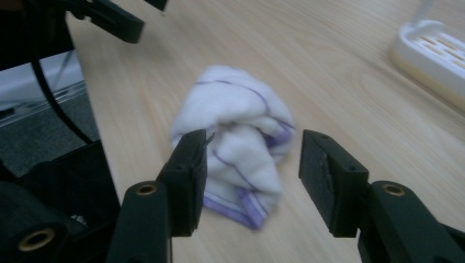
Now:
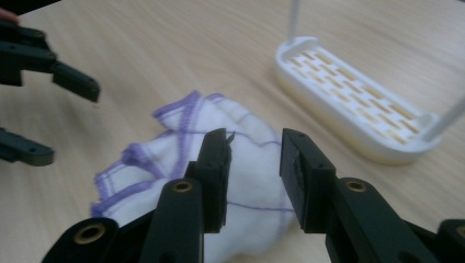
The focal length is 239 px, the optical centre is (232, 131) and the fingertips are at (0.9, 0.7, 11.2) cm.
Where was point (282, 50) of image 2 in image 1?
[406, 30]
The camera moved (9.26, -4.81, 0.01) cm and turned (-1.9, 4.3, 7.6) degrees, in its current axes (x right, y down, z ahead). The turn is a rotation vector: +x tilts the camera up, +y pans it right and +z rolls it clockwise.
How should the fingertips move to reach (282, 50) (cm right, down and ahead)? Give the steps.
Match in image 1: (406, 30)
Lens distortion: small
Corrected for the turn = (406, 30) rotated by (1.9, -4.3, -7.6) degrees = (368, 5)
Parallax in x = 368 - 282 = 86 px
Pixels from centre = 368 - 232 = 136 px
Depth = (focal length * move right - pixels from centre * move ahead) / parallax = (239 * 9.26 - 136 * 0.01) / 86 = (2213.14 - 1.36) / 86 = 2211.78 / 86 = 25.7 cm
Right of the camera = (x - centre x) * depth / focal length = (282 - 232) * 25.7 / 239 = 5.4 cm
Down from the camera = (y - centre y) * depth / focal length = (50 - 131) * 25.7 / 239 = -8.7 cm
Offset = (right, down, depth) - fingertips = (5.4, -8.7, 25.7) - (0.9, 0.7, 11.2) = (4.5, -9.4, 14.5) cm
Would the fingertips close on that exact spot? no
